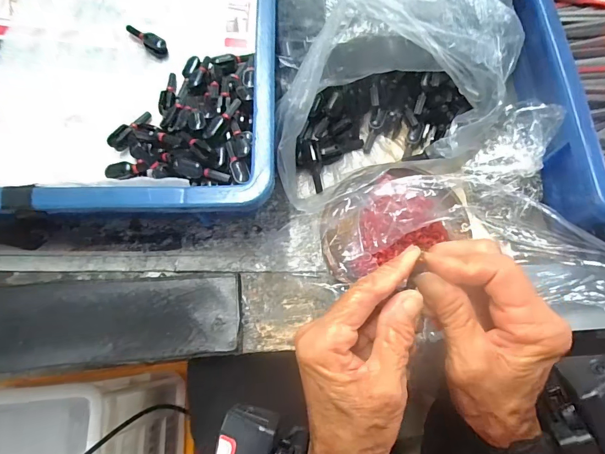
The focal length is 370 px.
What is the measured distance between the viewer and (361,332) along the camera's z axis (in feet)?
0.72

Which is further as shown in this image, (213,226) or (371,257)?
(213,226)

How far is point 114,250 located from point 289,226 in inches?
5.60

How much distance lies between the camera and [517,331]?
181mm

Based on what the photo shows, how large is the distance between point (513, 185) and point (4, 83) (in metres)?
0.44

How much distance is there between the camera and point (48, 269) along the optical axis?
31.1 cm

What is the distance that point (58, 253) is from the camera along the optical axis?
31.6 cm

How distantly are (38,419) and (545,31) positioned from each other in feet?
2.11

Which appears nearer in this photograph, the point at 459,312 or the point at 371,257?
the point at 459,312

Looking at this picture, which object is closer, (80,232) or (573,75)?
(573,75)

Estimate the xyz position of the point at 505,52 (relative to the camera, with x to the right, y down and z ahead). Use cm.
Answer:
(15.6, -13.4, 27.9)

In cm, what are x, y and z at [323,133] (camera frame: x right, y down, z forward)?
(1.9, -8.2, 32.7)

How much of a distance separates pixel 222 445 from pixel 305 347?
70 millimetres

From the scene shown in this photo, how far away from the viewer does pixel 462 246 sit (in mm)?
208

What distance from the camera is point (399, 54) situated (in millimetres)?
302

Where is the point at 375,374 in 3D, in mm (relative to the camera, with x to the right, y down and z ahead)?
(37, 75, 188)

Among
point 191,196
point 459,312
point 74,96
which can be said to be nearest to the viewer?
point 459,312

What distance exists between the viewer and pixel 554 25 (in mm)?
269

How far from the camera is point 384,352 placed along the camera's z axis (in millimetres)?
191

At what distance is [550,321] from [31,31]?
0.47 metres

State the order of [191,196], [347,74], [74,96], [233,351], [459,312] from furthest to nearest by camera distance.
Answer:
1. [74,96]
2. [347,74]
3. [233,351]
4. [191,196]
5. [459,312]

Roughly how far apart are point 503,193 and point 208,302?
244 millimetres

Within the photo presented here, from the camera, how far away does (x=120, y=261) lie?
1.008 feet
